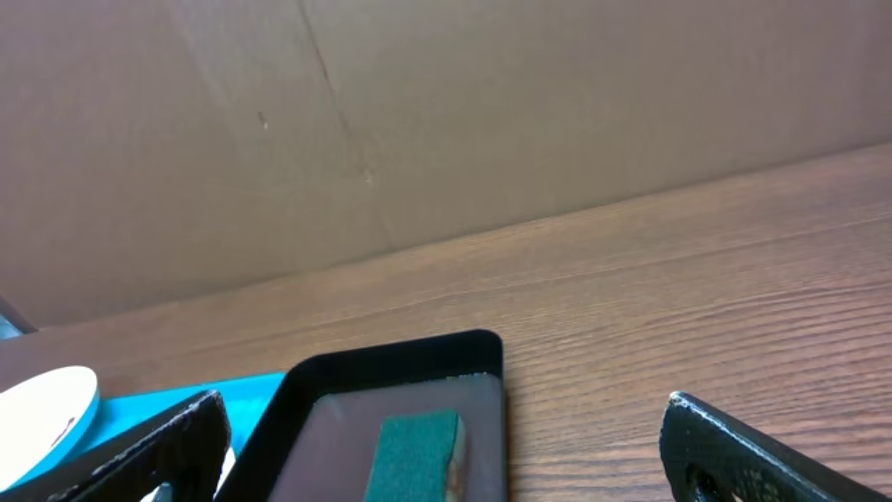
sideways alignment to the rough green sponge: 1.4 cm left
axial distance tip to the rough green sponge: 13.1 cm
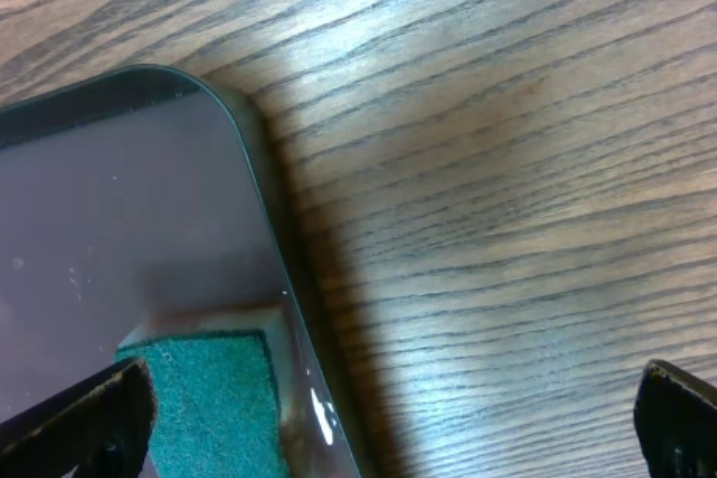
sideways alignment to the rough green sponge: 6.3 cm left
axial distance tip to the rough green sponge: 5.5 cm
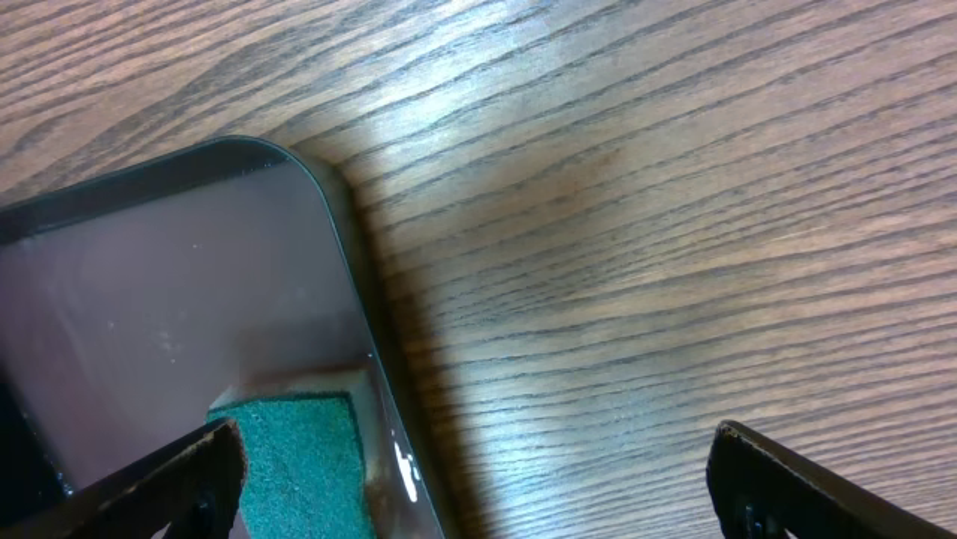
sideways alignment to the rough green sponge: 6.3 cm left
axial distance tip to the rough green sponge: 5.5 cm
